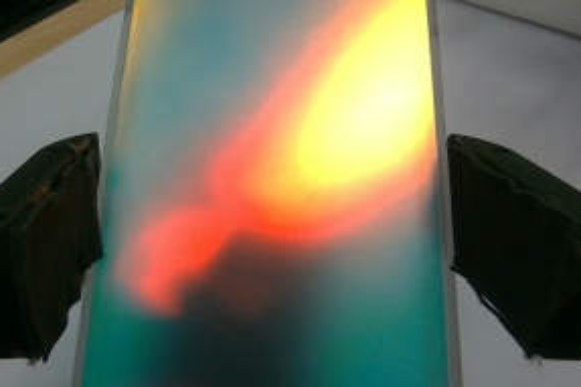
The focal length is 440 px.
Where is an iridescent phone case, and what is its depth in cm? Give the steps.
Position in the image: (272, 282)
Edge pixels: (108, 145), (436, 145)
Span in pixels = 436 - 108 = 328 px
Actual span ≈ 6.6 cm
Distance = focal length × actual span / span in pixels = 440 × 6.6 / 328 = 8.9 cm
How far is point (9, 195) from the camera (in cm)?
7.2
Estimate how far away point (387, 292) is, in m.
0.08
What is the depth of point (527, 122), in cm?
25.9
